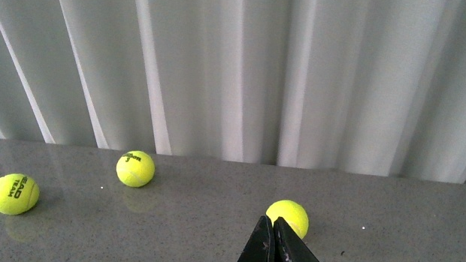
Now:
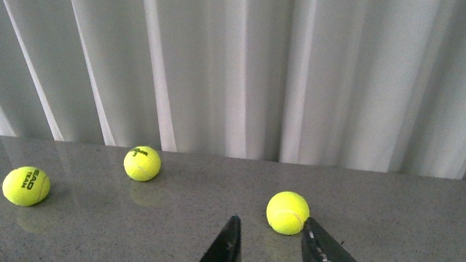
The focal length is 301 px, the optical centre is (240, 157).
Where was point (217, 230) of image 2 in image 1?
[213, 239]
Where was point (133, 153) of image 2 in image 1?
[126, 158]
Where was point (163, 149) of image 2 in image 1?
[157, 152]
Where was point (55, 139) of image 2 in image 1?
[47, 141]
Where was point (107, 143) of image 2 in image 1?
[99, 146]
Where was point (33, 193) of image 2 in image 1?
[21, 201]
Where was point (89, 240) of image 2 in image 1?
[80, 252]
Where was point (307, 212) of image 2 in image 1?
[306, 222]
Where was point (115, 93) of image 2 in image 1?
[107, 94]
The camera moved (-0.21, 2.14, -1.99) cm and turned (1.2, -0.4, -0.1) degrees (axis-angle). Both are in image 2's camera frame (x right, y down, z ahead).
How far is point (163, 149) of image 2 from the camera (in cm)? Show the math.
Match in image 1: (157, 152)
Lens distortion: small
Without the rotation = (157, 152) rotated by (-1.2, 0.4, 0.1) degrees = (159, 158)
Disparity in y = 158 − 149 = 9 px, too small to triangulate
Depth by eye ≈ 71.6 cm
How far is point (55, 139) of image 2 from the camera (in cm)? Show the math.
Match in image 1: (47, 141)
Lens distortion: small
Without the rotation = (47, 141) rotated by (-1.2, 0.4, 0.1) degrees = (50, 147)
Disparity in y = 147 − 139 = 8 px, too small to triangulate
Depth by eye ≈ 74.0 cm
